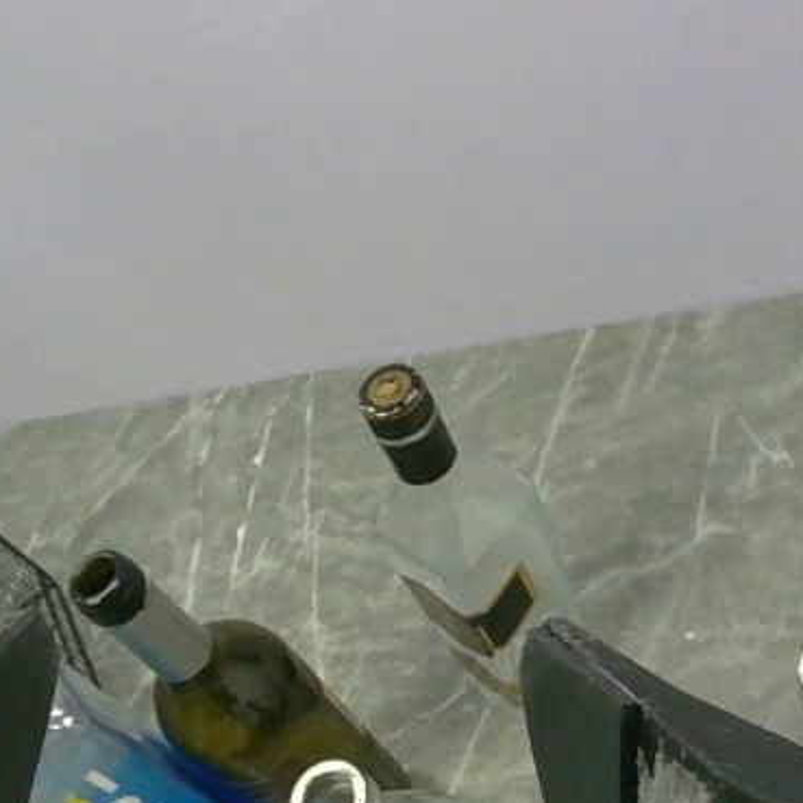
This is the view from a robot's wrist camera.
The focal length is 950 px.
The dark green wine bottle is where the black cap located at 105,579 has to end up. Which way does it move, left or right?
right
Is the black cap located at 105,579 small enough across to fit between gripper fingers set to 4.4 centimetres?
yes
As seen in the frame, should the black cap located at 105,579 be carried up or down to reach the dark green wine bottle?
down
